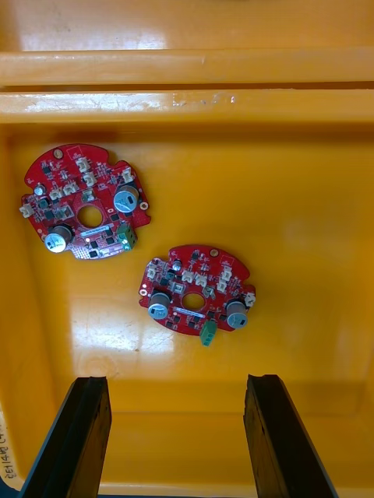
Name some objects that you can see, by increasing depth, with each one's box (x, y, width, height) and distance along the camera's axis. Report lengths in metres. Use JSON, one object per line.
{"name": "yellow plastic bin", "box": [0, 0, 374, 498], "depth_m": 0.196}
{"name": "red circuit board", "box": [20, 144, 130, 115], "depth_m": 0.218}
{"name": "red circuit board", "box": [139, 245, 117, 90], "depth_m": 0.239}

